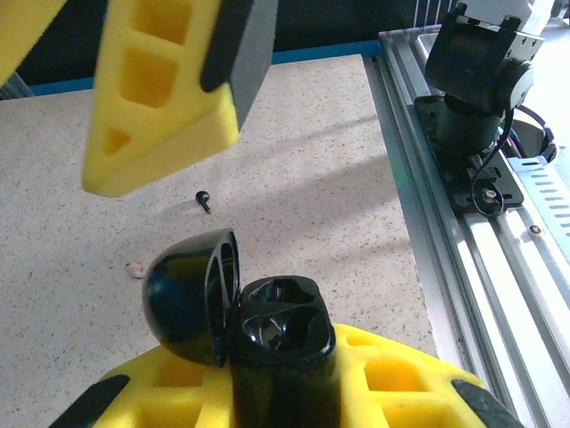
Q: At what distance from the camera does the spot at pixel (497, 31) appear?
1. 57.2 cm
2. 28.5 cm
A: 2. 28.5 cm
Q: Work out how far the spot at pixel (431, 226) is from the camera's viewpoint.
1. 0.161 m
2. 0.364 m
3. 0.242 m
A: 2. 0.364 m
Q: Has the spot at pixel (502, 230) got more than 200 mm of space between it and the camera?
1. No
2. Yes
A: 2. Yes
